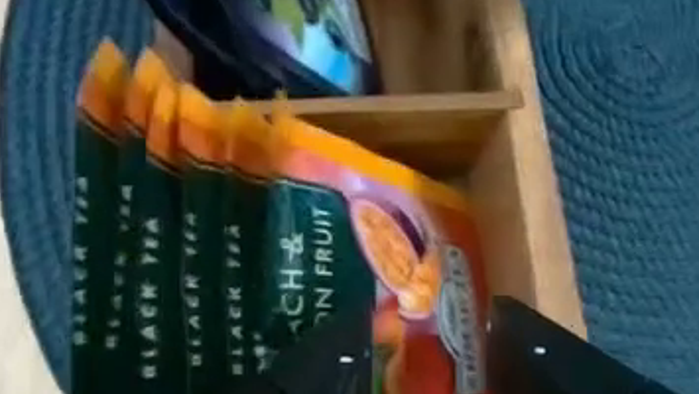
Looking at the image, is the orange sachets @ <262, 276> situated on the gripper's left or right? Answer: left
